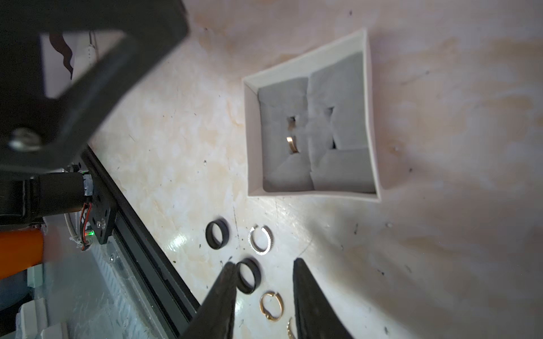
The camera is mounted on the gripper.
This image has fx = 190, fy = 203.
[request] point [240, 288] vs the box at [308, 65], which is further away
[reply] My answer is point [240, 288].
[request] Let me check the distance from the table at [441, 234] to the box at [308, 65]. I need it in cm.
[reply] roughly 10.8 centimeters
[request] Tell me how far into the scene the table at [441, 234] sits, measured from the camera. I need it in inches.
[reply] 3.7 inches or so.
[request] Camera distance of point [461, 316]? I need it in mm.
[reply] 89 millimeters or so.
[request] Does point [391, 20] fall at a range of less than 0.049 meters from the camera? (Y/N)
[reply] N.
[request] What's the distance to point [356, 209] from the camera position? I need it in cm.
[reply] Looks like 11.5 centimeters.
